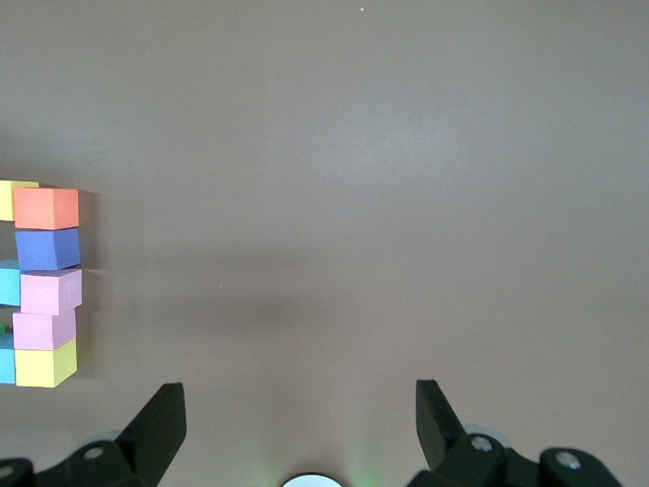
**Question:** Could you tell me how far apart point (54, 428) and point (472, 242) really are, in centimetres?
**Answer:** 81.8

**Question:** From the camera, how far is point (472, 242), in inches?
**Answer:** 25.9

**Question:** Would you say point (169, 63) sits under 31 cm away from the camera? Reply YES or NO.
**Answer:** NO

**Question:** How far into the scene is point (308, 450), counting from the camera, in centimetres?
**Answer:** 71.6

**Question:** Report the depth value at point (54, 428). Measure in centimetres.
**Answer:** 71.0

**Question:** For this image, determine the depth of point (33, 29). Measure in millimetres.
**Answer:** 610

